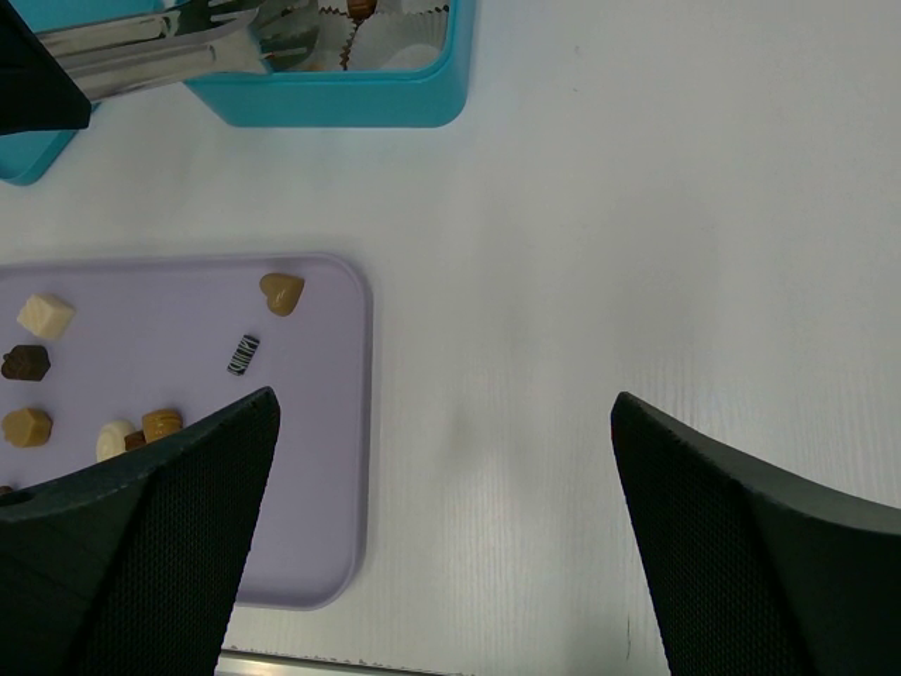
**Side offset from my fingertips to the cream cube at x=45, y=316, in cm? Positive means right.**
-27.9

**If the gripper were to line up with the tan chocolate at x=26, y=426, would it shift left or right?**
left

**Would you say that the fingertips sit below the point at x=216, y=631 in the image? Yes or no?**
no

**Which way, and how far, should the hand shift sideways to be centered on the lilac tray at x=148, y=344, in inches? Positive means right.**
-8.2

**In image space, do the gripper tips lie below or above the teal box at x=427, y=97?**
below

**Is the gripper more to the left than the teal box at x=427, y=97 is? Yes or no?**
no

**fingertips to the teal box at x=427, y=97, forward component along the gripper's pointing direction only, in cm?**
24.2

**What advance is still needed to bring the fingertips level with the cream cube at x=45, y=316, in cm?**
16.9

